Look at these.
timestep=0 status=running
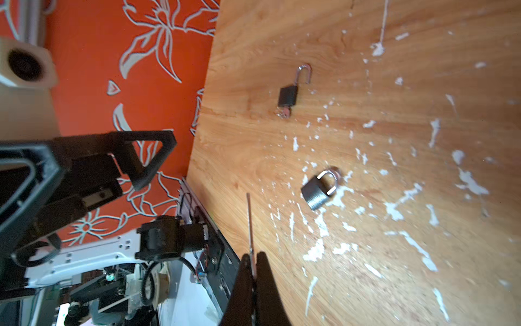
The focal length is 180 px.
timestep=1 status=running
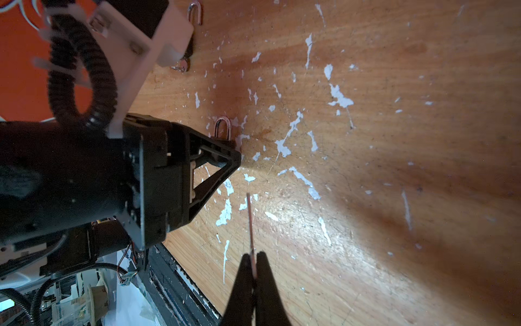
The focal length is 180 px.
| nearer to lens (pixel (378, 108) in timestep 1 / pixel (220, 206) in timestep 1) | pixel (378, 108) in timestep 1 |
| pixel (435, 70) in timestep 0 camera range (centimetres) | 16 |
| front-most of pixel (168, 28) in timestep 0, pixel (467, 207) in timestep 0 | pixel (467, 207) in timestep 0 |
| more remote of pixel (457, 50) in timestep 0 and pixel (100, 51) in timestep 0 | pixel (100, 51) in timestep 0 |
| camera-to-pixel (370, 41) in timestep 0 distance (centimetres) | 21 |
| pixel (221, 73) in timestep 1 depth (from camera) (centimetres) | 20 |
